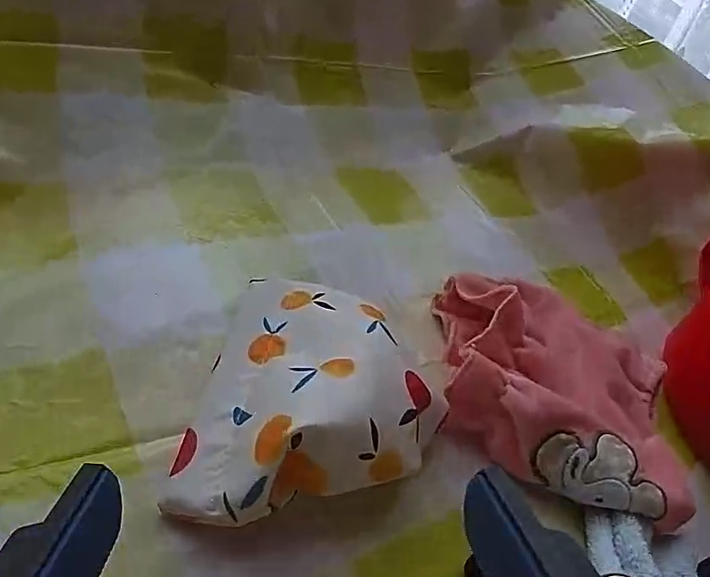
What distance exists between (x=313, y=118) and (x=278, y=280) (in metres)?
0.158

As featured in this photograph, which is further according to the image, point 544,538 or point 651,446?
point 651,446

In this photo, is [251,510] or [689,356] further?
[689,356]

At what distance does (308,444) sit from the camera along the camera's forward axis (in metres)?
0.166

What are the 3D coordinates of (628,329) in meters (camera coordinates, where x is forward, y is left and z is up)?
(0.370, -0.199, -0.027)

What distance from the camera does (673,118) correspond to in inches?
17.19

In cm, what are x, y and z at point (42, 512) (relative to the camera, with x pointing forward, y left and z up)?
(15.5, 10.3, -7.5)

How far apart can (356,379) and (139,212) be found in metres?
0.154

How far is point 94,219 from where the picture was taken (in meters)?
0.255

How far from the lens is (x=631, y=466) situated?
22.2cm

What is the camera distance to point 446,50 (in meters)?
0.455

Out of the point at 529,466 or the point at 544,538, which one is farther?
the point at 529,466

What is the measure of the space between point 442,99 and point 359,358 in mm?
316

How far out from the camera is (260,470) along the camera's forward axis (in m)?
0.161

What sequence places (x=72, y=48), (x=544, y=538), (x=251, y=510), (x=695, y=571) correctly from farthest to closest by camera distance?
(x=72, y=48) > (x=695, y=571) > (x=251, y=510) > (x=544, y=538)

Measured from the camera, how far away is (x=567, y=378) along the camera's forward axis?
25.9 centimetres

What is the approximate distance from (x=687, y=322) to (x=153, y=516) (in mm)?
348

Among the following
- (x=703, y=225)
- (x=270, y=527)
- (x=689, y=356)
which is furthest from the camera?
(x=703, y=225)

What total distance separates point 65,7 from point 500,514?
339 millimetres

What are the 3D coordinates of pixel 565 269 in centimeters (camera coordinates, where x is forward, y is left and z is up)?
(38.9, -15.4, 1.5)

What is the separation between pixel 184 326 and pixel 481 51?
15.10 inches

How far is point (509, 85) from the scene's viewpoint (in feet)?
1.536

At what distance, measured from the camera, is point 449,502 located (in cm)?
22.0
